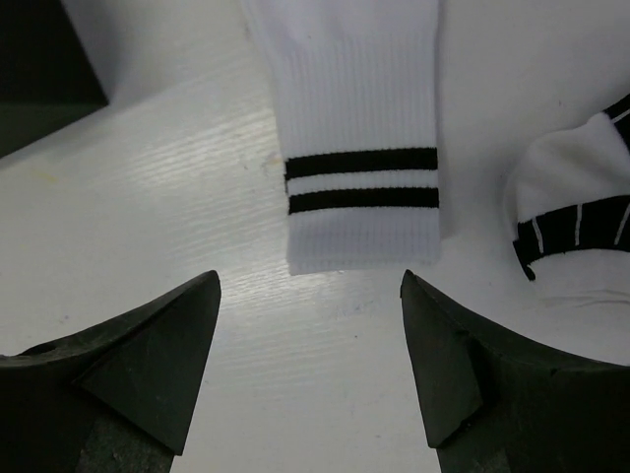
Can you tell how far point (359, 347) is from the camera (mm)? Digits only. 219
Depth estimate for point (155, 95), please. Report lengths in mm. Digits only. 200
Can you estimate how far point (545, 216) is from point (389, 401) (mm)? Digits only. 134
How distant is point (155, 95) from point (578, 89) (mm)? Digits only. 199
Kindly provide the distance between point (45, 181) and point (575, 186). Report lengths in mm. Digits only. 282
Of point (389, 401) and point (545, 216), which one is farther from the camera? point (389, 401)
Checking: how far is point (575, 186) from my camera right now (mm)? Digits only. 161
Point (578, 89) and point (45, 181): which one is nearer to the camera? point (578, 89)
